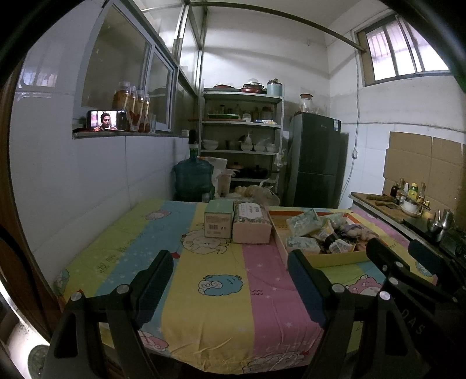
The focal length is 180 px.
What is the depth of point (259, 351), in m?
0.187
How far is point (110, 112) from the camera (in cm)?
40.4
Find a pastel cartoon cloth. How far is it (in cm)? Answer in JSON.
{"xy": [230, 312], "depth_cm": 22.3}
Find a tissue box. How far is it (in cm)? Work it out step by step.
Position in the image: (251, 221)
Endpoints: (233, 222), (271, 223)
Apparent span = √((271 - 233)² + (223 - 222)²) = 38 px
Actual span ≈ 8.4 cm
Depth = focal length × actual span / apparent span = 180 × 8.4 / 38 = 39.8 cm
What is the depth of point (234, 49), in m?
1.912
